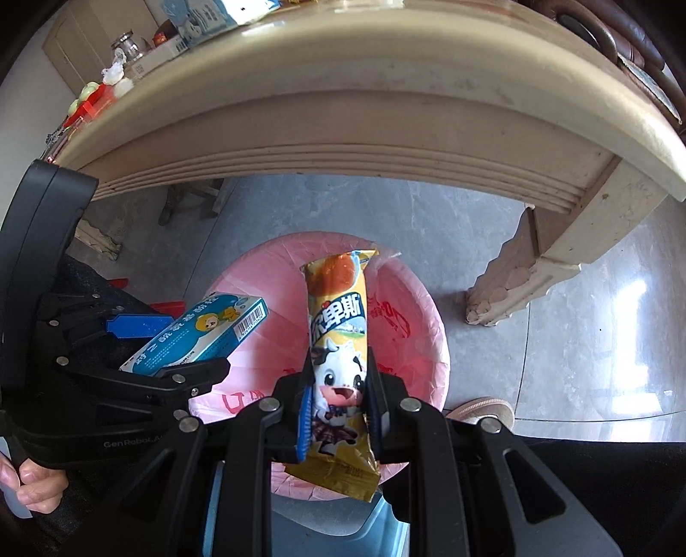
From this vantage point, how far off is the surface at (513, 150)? ~10.8 centimeters
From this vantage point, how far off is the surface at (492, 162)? ~12.8 centimeters
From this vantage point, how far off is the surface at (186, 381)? ~11.0 centimeters
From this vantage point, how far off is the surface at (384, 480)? ~17.1 centimeters
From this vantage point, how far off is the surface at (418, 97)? ~9.6 centimeters
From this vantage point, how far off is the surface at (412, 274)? ~22.6 centimeters
